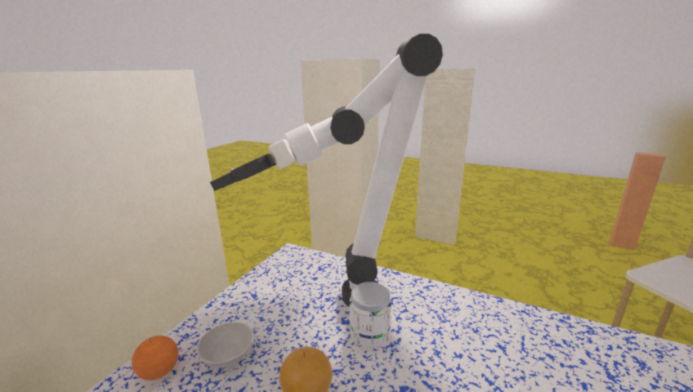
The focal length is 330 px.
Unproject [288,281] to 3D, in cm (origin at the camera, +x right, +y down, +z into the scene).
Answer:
(-14.4, 21.3, 83.1)

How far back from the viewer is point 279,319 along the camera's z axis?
0.70 m

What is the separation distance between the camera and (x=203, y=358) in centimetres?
59.0

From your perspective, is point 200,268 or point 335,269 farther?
point 200,268

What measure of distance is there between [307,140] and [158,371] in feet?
1.54

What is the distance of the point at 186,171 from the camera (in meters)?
1.01

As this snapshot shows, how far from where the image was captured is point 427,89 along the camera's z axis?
228.7 cm

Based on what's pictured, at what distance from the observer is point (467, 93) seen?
218.1 cm

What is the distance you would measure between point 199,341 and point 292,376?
215 mm

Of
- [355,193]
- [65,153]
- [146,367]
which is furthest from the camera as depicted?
[355,193]

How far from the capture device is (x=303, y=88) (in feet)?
5.94

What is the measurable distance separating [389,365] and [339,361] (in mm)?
89

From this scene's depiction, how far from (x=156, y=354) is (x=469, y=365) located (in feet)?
1.75

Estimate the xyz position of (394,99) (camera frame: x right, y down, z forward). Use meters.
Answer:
(0.086, -0.174, 0.599)

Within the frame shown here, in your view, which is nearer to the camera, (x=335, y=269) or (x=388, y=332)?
(x=388, y=332)

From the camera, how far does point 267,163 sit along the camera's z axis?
61.5 cm

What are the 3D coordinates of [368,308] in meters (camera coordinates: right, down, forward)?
(0.039, 0.200, 0.594)

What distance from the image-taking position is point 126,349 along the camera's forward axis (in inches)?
36.25

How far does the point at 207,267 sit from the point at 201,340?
1.869ft

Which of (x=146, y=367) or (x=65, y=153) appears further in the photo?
(x=65, y=153)

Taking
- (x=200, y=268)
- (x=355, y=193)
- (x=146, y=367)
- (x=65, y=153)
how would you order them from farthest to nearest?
(x=355, y=193)
(x=200, y=268)
(x=65, y=153)
(x=146, y=367)

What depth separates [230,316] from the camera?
2.348 feet

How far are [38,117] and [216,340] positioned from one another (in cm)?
58.0
